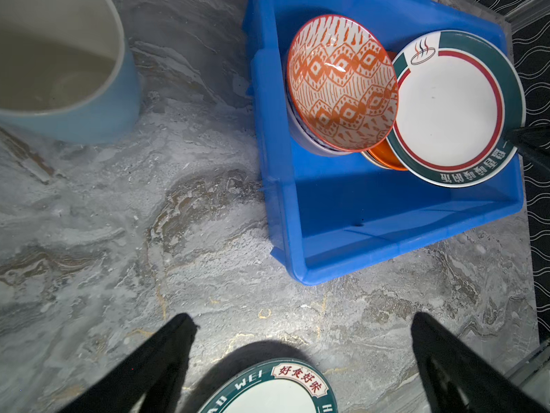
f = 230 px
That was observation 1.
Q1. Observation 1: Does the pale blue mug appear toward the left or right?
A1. left

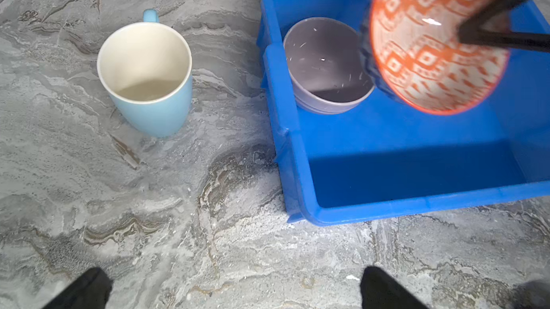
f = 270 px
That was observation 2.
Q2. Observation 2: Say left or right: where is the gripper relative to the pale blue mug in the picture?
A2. right

